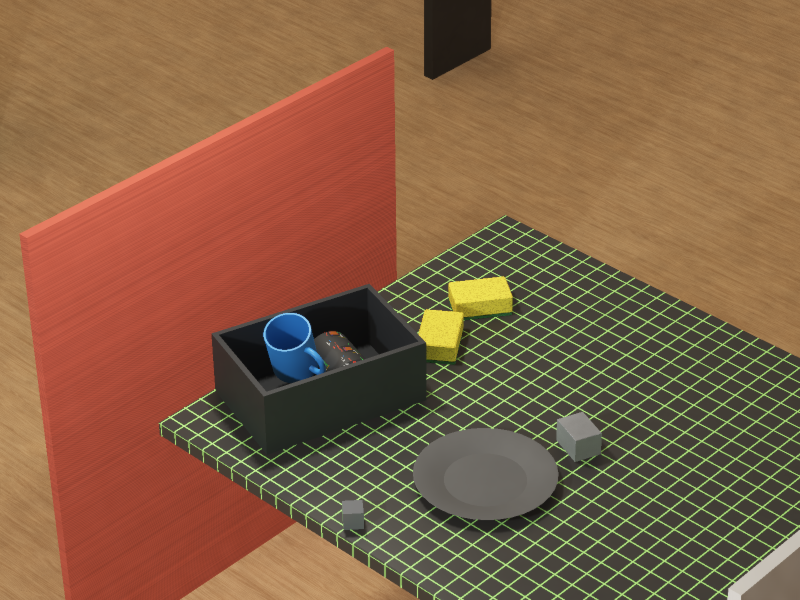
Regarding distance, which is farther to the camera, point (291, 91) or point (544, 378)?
point (291, 91)

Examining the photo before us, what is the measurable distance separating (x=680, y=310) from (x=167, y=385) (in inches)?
38.07

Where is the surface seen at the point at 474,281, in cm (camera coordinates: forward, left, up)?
(403.1, -13.3, 3.3)

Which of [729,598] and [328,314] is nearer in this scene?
[729,598]

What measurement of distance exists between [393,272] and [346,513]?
45.73 inches

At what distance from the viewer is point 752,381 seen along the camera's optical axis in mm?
3846

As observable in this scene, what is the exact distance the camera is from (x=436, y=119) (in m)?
6.07

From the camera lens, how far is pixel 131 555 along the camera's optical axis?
4342 mm

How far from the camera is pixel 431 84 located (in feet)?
20.43

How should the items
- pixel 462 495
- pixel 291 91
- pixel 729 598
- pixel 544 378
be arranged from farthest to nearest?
pixel 291 91, pixel 544 378, pixel 462 495, pixel 729 598

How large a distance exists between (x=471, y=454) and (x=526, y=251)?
24.27 inches

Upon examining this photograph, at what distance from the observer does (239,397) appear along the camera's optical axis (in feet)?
12.25

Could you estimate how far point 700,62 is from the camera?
631.7 centimetres

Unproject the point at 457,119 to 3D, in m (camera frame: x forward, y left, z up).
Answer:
(6.069, -0.155, 0.486)

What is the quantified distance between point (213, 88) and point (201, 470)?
6.701 ft

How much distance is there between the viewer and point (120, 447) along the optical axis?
4.19 meters

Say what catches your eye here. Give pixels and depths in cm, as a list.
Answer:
- mug [292, 348]: 380.9 cm
- block [352, 514]: 352.0 cm

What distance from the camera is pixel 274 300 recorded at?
435.8cm
